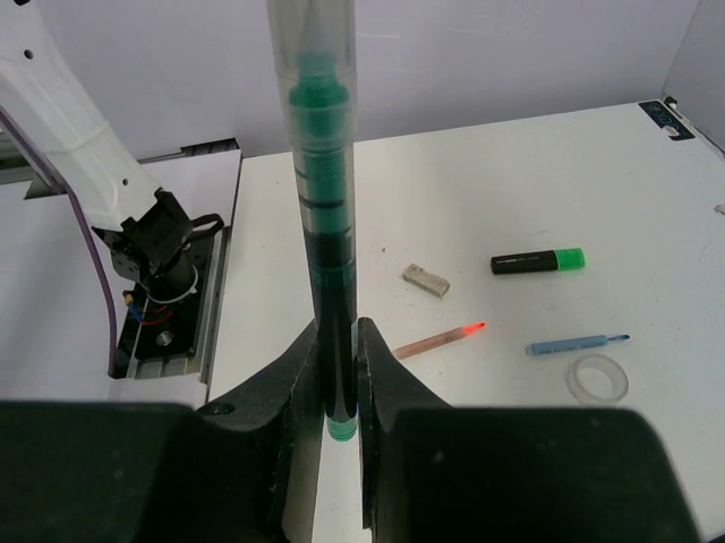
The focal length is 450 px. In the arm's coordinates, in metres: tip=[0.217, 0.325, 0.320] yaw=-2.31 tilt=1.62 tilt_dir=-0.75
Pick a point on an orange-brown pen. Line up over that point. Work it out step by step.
Orange-brown pen: pixel (459, 333)
Spot straight below the gripper: (386, 535)
Error right in the picture ≈ 0.086 m
Error up in the picture ≈ 0.189 m
Picture right, in the arm's axes = (cos(yaw), sin(yaw)) = (cos(-2.31), sin(-2.31)) = (-0.674, -0.739)
Picture up, in the arm's axes = (-sin(yaw), cos(yaw)) = (0.739, -0.674)
Move = error right · picture right + error up · picture up = 0.086 · (-0.674, -0.739) + 0.189 · (0.739, -0.674) = (0.082, -0.191) m
New position = tip + move = (0.217, 0.325) + (0.082, -0.191) = (0.299, 0.134) m
Length of the move = √(0.082² + (-0.191)²) = 0.208 m
Already lined up (within 0.02 m)? 0.208 ≥ 0.02, so no
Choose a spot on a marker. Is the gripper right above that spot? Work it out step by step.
Marker: pixel (560, 259)
Spot straight below the gripper: (386, 535)
Error right in the picture ≈ 0.214 m
Error up in the picture ≈ 0.275 m
Picture right, in the arm's axes = (cos(yaw), sin(yaw)) = (cos(-2.31), sin(-2.31)) = (-0.674, -0.739)
Picture up, in the arm's axes = (-sin(yaw), cos(yaw)) = (0.739, -0.674)
Move = error right · picture right + error up · picture up = 0.214 · (-0.674, -0.739) + 0.275 · (0.739, -0.674) = (0.059, -0.343) m
New position = tip + move = (0.217, 0.325) + (0.059, -0.343) = (0.276, -0.018) m
Length of the move = √(0.059² + (-0.343)²) = 0.348 m
Lined up (within 0.02 m)? 0.348 ≥ 0.02, so no
